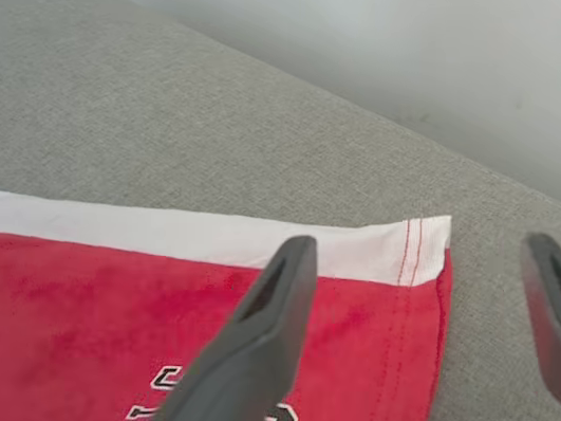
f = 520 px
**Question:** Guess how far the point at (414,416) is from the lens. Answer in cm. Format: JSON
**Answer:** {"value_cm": 17.2}

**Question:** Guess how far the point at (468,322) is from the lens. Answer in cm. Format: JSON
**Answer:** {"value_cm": 19.6}

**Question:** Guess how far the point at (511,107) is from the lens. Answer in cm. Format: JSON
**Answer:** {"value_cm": 34.9}

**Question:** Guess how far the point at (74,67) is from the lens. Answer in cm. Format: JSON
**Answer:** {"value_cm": 35.2}

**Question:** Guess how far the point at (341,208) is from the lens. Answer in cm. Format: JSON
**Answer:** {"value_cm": 24.4}

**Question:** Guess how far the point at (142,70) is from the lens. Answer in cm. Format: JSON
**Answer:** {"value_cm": 34.1}

